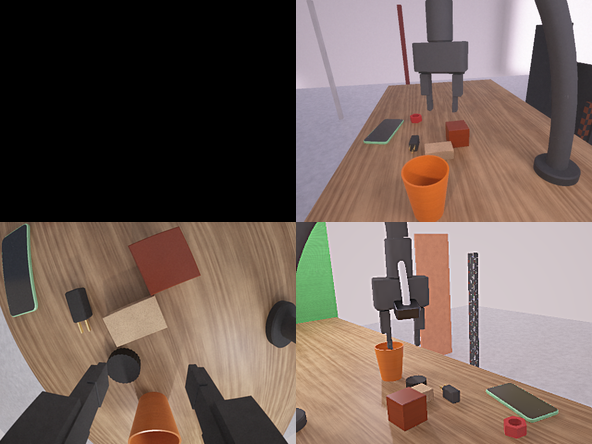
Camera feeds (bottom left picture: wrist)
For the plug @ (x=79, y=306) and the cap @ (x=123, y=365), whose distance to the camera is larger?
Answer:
cap
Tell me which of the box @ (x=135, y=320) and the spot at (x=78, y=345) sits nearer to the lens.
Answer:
box @ (x=135, y=320)
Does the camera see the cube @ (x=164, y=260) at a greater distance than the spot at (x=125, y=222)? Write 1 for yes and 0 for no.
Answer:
0
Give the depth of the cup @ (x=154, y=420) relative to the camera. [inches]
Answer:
7.4
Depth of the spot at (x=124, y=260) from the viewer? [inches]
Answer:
7.5
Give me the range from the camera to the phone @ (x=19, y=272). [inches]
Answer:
7.0
